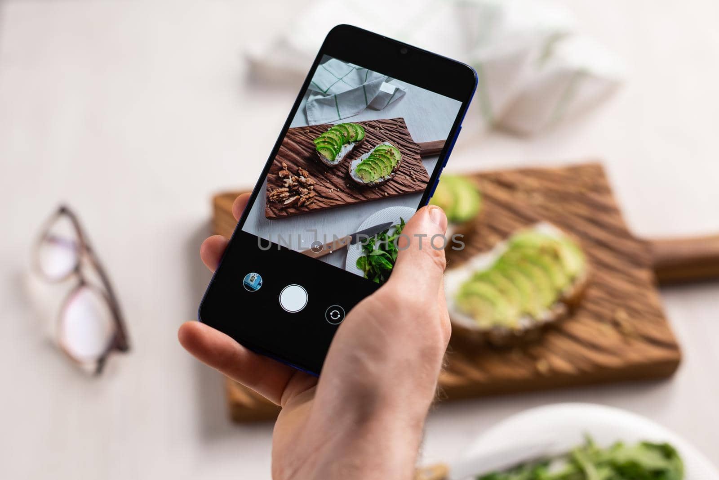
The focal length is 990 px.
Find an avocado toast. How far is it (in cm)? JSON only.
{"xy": [517, 284], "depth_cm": 71.2}
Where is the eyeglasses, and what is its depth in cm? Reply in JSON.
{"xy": [84, 298], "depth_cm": 74.8}
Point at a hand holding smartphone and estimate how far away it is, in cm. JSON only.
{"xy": [336, 195], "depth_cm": 50.3}
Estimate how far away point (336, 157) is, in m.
0.50
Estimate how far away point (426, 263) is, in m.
0.46
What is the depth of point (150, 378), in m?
0.72
